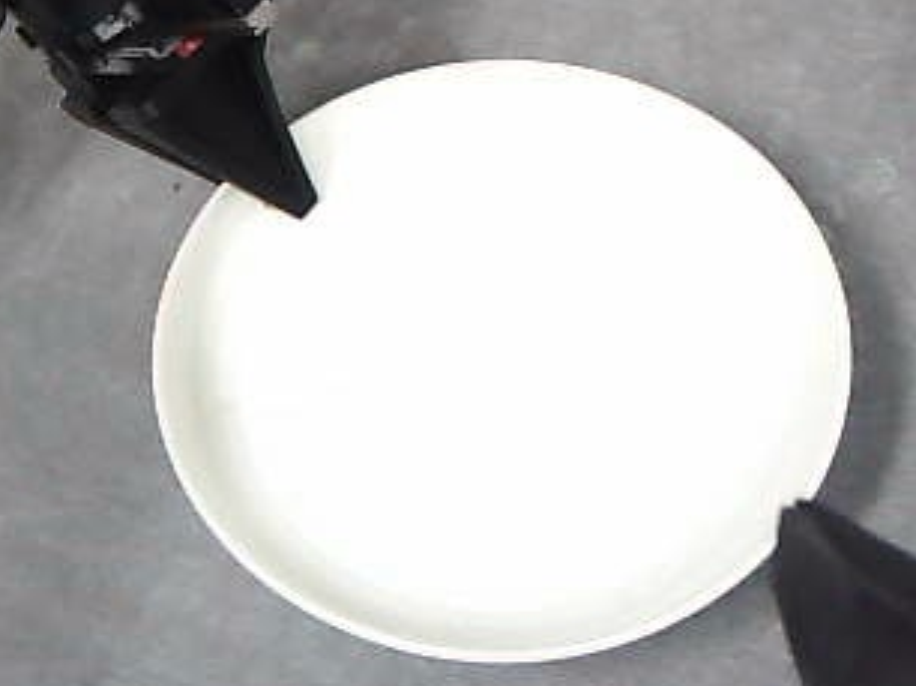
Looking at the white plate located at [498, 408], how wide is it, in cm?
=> 21.0 centimeters
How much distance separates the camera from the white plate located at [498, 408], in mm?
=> 426 millimeters
